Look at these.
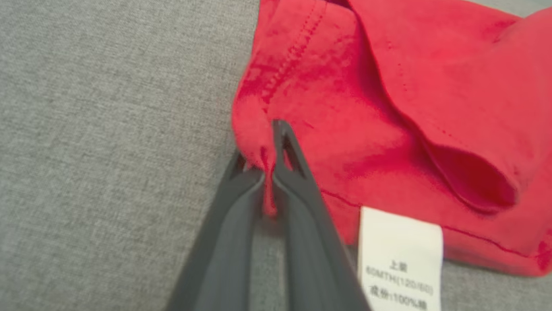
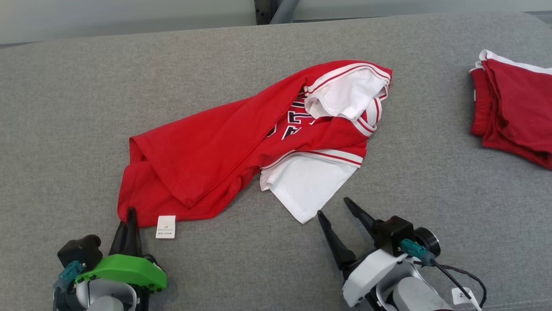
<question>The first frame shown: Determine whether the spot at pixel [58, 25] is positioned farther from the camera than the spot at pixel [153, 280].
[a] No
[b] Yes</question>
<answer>[b]</answer>
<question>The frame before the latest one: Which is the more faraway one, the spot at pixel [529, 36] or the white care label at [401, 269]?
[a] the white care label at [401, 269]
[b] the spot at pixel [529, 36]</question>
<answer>[b]</answer>
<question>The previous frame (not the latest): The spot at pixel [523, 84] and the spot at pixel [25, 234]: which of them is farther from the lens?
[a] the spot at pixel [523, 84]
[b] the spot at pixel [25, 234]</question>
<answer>[a]</answer>
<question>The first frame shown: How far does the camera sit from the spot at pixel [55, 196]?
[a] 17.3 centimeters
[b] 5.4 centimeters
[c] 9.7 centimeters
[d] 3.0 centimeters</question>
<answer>[c]</answer>
